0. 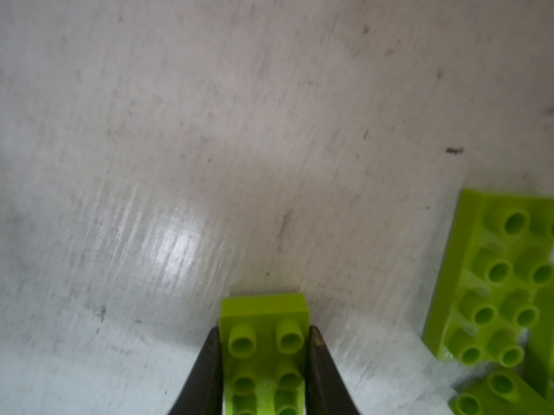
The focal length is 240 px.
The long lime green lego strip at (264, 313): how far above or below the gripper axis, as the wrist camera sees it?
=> up: 2 cm
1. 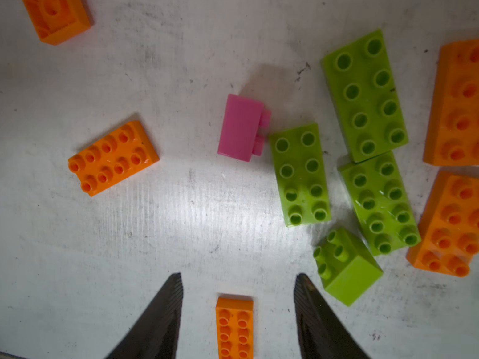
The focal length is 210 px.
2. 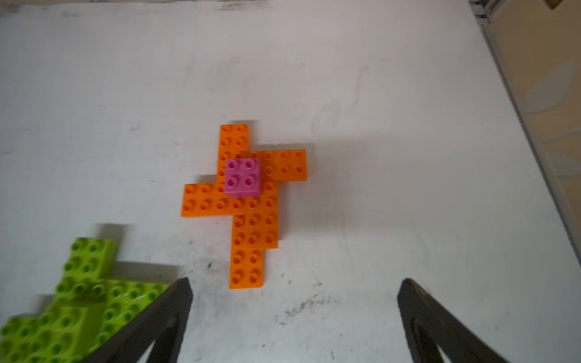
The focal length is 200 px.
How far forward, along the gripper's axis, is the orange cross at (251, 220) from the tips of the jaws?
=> about 10 cm
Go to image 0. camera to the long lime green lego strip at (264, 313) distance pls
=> about 8 cm
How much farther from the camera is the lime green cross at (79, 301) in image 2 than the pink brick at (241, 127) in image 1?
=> 6 cm
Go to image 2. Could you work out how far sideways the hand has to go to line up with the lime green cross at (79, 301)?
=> left: 19 cm
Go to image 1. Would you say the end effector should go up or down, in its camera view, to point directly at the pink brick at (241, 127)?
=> up
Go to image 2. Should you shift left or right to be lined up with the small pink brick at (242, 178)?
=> left
